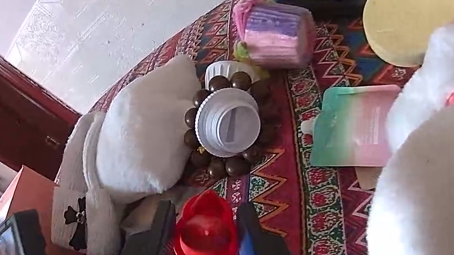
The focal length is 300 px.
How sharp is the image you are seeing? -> Somewhat soft and grainy
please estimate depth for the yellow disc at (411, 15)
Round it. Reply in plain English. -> 0.18 metres.
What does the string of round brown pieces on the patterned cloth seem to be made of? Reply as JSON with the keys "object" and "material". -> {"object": "string of round brown beads", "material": "wood or plastic"}
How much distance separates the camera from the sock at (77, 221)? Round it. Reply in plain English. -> Approximately 0.31 metres.
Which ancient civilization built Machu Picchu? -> The Inca
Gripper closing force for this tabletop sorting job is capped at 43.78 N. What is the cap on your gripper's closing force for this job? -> 43.78 N
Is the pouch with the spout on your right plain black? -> No, it's green and pink.
